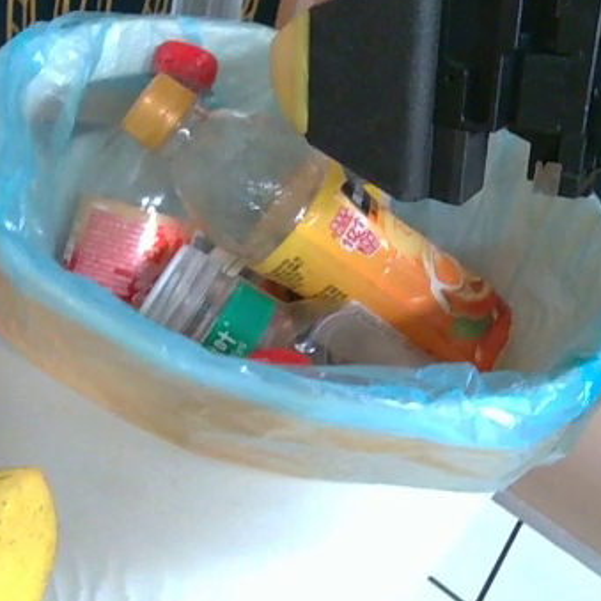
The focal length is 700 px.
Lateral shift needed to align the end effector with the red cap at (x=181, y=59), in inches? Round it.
3 inches left
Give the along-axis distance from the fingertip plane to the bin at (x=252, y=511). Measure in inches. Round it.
roughly 3 inches
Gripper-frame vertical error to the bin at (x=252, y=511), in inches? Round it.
3 inches down
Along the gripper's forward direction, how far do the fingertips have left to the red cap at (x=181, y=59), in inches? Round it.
roughly 11 inches
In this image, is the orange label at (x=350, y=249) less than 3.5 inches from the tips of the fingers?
no
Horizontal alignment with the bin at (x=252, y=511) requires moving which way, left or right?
left
